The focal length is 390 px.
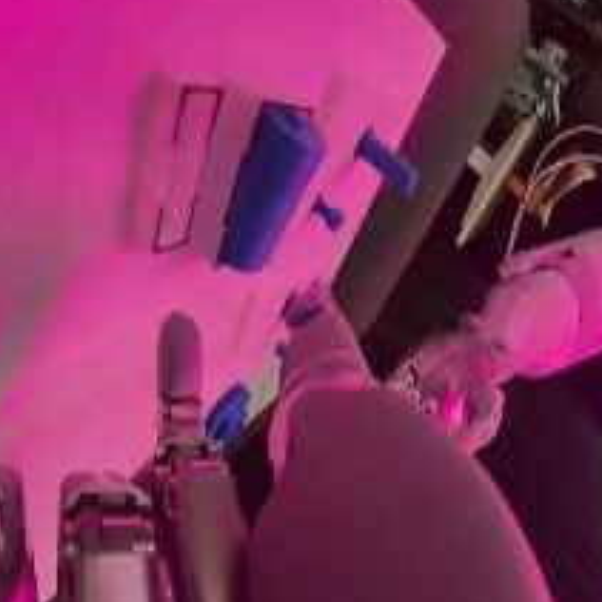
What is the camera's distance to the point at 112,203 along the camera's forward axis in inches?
5.31

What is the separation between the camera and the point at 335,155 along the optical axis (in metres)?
0.256

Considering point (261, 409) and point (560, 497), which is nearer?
point (261, 409)

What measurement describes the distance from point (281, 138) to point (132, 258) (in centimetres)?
7.4

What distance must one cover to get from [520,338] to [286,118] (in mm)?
321

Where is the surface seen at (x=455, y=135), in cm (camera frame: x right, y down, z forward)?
(21.6, -19.4, 52.4)

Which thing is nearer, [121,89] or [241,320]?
[121,89]

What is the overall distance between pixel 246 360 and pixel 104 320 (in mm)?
185

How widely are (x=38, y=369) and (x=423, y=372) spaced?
14.10 inches

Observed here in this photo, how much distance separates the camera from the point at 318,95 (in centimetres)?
20.8

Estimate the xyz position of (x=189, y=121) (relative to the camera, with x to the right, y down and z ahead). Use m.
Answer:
(-0.037, -0.052, 0.129)

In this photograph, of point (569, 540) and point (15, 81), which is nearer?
point (15, 81)

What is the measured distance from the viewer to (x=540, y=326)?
0.370m

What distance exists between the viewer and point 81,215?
124 mm

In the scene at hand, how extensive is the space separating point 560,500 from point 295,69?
2065 mm

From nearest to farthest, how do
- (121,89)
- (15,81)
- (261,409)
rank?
(15,81), (121,89), (261,409)

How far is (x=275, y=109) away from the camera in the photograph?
153mm

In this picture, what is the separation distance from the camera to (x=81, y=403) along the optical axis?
0.174 meters

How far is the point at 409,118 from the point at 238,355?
22.6 centimetres

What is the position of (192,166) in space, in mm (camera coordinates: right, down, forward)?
(-40, -42, 143)

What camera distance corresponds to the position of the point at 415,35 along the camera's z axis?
261mm

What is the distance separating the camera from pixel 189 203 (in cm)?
15.3

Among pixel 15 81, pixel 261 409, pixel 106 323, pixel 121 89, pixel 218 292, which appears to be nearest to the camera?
pixel 15 81
